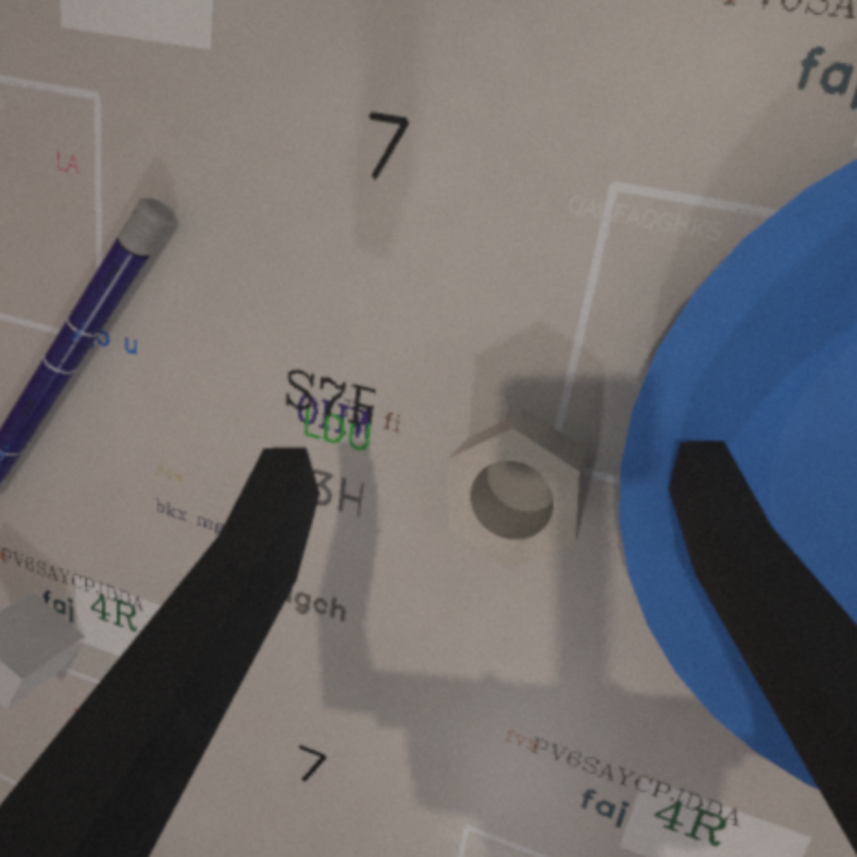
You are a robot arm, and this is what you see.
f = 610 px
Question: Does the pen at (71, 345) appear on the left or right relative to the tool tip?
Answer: left

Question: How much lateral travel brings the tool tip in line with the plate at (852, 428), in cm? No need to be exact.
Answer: 8 centimeters right

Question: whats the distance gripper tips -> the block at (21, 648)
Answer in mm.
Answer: 190 millimeters

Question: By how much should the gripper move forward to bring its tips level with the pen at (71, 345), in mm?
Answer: 57 millimeters

